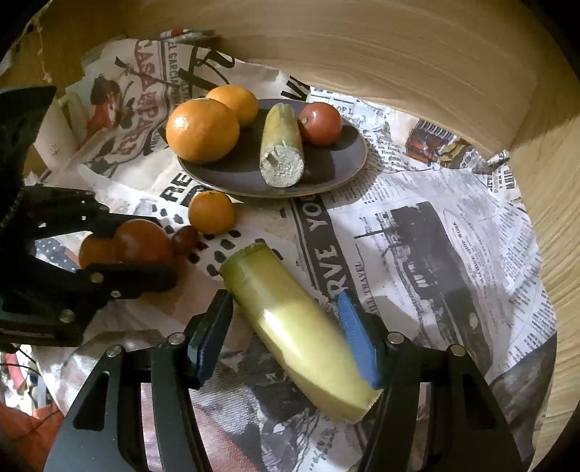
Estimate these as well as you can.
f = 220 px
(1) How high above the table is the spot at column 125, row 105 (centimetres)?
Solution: ~4.1 cm
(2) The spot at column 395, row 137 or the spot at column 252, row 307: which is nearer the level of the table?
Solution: The spot at column 395, row 137
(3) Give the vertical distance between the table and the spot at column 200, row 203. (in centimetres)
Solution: ~2.3 cm
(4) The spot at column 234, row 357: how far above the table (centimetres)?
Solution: ~0.0 cm
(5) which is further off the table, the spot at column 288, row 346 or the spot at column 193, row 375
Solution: The spot at column 193, row 375
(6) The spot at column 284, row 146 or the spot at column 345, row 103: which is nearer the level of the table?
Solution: The spot at column 345, row 103
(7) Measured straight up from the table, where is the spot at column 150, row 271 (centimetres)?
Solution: ~3.4 cm
